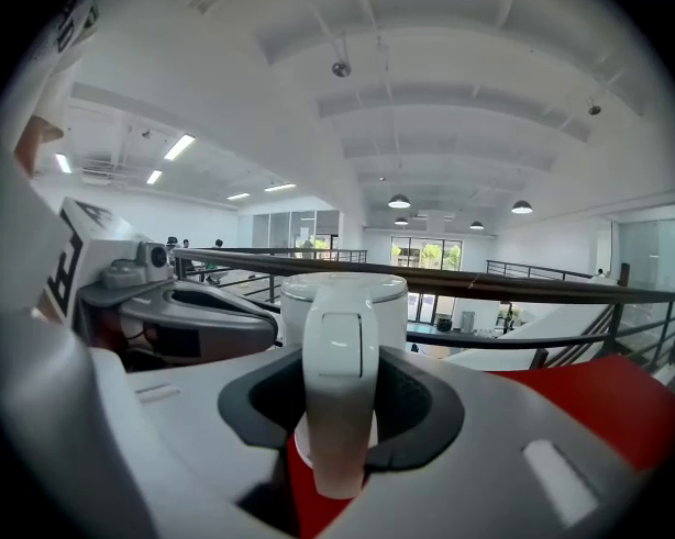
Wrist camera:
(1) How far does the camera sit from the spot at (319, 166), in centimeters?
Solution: 302.0 centimeters.
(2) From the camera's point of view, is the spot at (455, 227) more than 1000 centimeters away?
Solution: No.
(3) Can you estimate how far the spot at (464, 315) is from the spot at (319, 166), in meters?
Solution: 7.705 meters.
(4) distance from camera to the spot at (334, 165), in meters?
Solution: 3.502 meters.
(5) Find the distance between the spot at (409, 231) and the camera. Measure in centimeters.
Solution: 628.9 centimeters.
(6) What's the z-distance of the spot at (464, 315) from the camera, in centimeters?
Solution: 594.6 centimeters.
